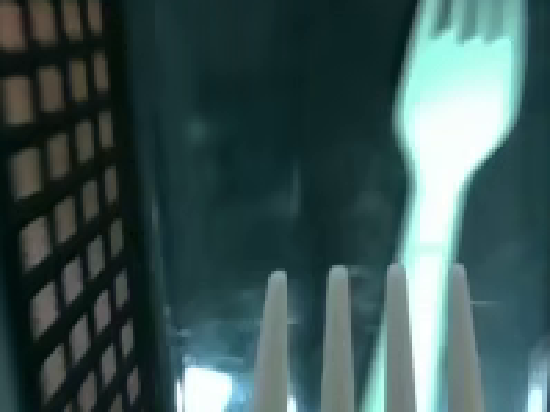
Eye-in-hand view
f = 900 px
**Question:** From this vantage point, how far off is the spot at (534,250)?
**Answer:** Depth: 22.5 centimetres.

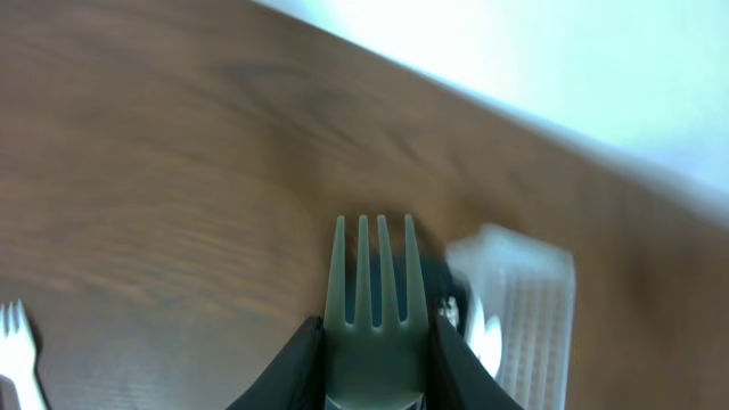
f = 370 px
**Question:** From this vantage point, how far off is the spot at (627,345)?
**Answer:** Depth: 55.9 centimetres.

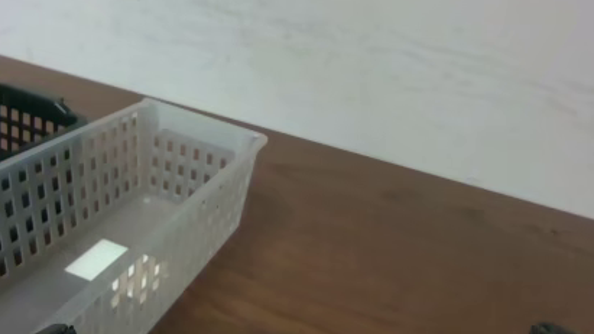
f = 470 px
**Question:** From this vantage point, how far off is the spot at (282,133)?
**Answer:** Depth: 63.4 centimetres.

